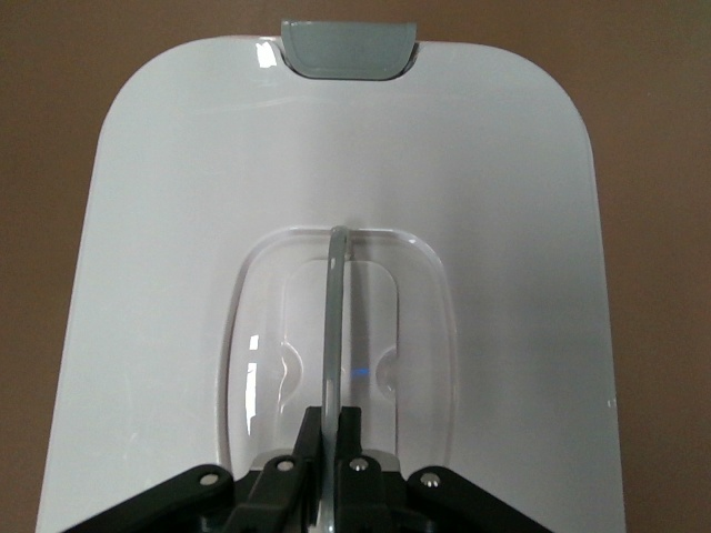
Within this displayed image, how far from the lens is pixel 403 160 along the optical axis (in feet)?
0.67

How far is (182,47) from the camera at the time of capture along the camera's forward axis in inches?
8.39

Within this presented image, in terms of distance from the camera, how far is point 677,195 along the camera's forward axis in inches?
14.51

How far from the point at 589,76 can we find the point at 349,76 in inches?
11.55

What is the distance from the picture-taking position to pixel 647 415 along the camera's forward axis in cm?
33.1

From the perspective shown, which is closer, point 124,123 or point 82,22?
point 124,123

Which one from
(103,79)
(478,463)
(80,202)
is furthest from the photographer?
(103,79)

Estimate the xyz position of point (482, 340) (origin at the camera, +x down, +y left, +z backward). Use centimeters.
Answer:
(3.0, -5.4, -18.6)

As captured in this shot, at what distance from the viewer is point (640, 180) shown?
37.1cm

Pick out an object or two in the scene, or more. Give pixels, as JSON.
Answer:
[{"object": "clear handle", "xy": [331, 321]}]

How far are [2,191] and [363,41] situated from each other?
0.34 meters

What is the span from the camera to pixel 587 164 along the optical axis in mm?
203

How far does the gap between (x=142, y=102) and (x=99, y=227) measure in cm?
6.5

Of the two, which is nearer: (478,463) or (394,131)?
(478,463)

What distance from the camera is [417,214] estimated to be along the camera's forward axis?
0.20 metres

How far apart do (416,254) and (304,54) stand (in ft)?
0.36

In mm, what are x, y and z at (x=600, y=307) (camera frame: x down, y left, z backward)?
(16, -108, -191)

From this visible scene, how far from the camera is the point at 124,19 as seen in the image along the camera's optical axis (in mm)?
387
